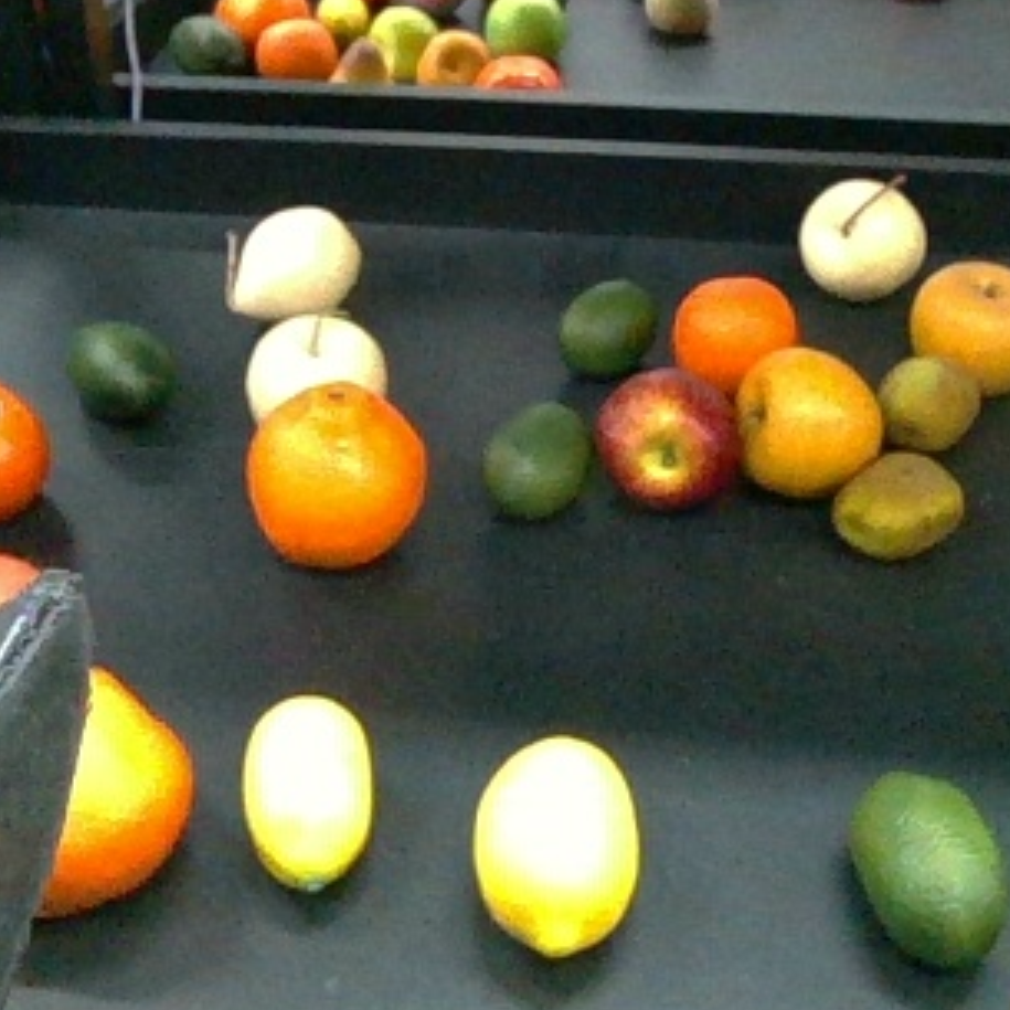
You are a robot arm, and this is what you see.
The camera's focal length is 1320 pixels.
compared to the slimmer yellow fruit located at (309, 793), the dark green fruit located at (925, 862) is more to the right in this shot.
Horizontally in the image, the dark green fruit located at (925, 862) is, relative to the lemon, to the right.
